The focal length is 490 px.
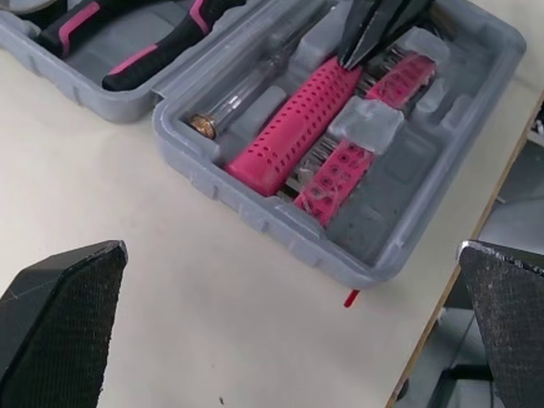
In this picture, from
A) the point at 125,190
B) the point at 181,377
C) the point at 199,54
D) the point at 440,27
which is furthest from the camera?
the point at 440,27

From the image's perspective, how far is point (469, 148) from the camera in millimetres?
240

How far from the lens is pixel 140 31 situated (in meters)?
0.240

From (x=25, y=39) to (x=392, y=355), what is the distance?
20.4cm

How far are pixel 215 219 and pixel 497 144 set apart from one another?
0.163 metres

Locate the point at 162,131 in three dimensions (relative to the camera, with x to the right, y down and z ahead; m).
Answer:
(-0.045, -0.030, 0.199)

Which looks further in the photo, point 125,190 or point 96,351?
point 125,190

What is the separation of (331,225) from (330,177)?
2.1cm

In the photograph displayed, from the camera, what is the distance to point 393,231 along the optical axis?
0.689 feet

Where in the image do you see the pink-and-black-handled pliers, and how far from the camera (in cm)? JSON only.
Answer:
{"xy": [178, 50], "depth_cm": 23.2}

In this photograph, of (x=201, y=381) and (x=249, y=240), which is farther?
(x=249, y=240)

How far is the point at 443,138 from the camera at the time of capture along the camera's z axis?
24.7 cm

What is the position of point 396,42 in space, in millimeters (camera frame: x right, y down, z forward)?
(68, -88, 271)

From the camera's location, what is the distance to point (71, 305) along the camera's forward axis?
0.236 ft

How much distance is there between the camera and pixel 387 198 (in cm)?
22.6

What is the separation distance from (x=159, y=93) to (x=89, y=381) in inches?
6.11

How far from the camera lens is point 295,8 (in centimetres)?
26.0

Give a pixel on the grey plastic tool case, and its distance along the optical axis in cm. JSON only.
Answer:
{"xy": [260, 218], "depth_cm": 19.5}

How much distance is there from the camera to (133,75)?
21.6cm
